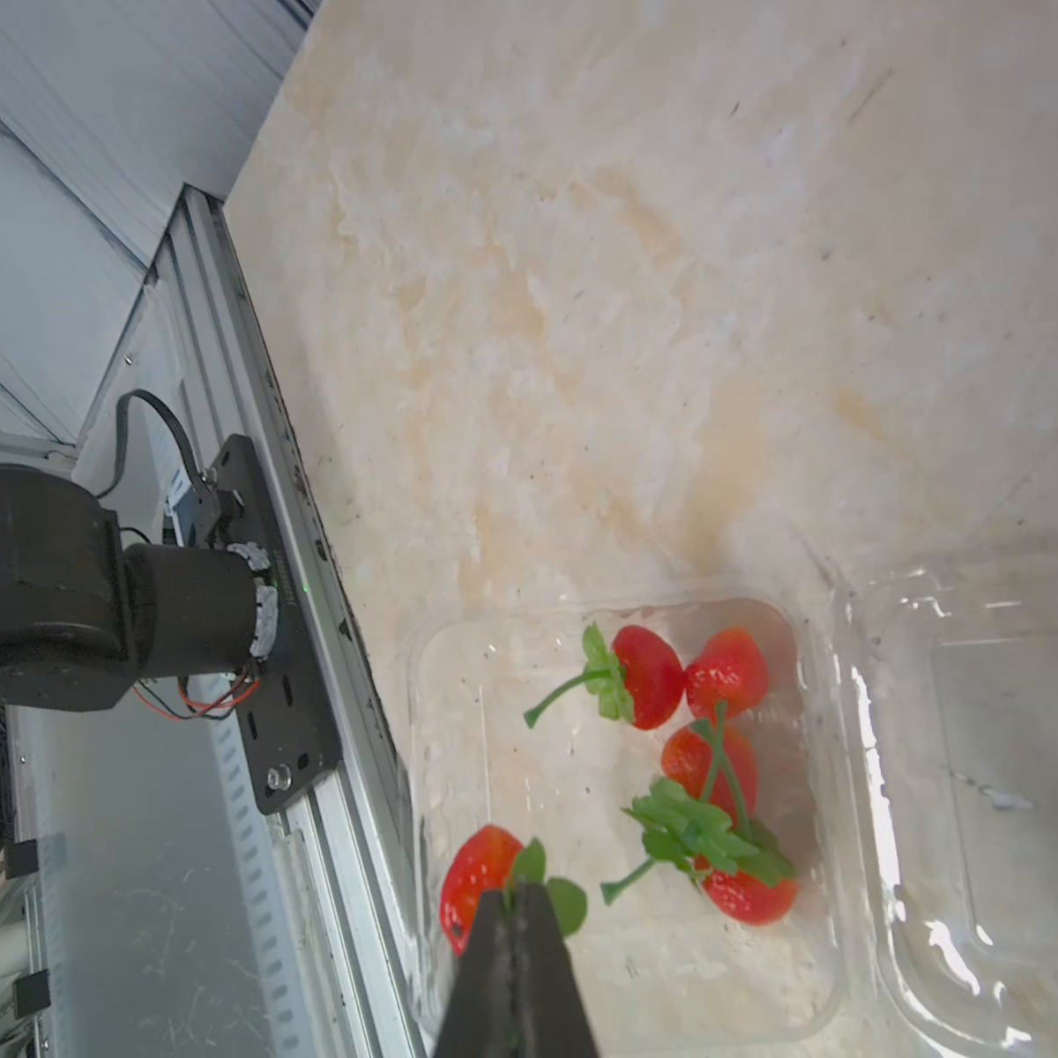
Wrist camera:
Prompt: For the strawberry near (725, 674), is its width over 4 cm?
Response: No.

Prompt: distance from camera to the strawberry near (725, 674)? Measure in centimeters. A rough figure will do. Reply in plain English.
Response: About 16 cm from the camera.

